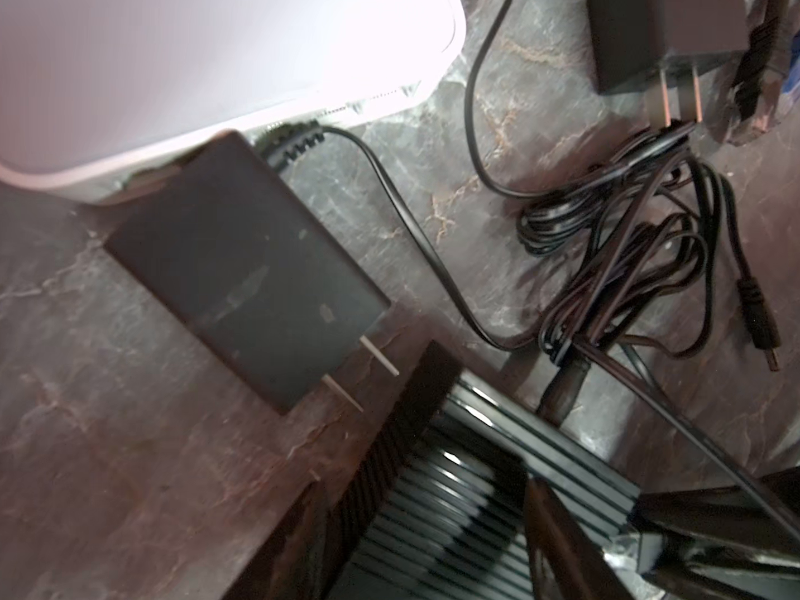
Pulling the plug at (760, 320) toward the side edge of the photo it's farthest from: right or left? left
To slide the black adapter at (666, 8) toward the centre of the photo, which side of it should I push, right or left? right
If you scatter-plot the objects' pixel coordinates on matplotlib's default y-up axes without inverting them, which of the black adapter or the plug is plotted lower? the black adapter
